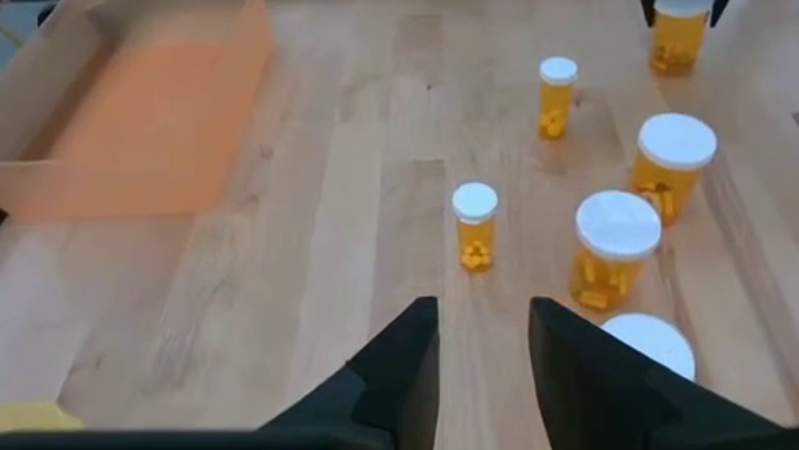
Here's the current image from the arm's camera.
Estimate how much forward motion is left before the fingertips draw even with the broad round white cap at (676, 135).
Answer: About 0.231 m
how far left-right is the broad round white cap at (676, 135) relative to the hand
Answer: Right 0.136 m
